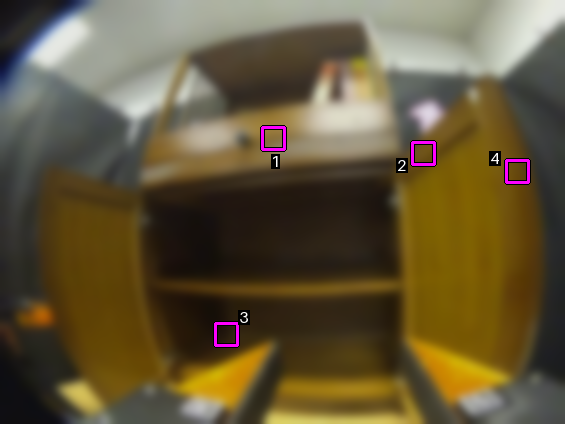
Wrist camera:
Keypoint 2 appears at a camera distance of 25.9 cm.
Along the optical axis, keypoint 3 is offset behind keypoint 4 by 69.1 cm.
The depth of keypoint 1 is 45.2 cm.
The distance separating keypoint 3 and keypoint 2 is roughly 87.4 cm.
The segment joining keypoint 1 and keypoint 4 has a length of 40.5 cm.
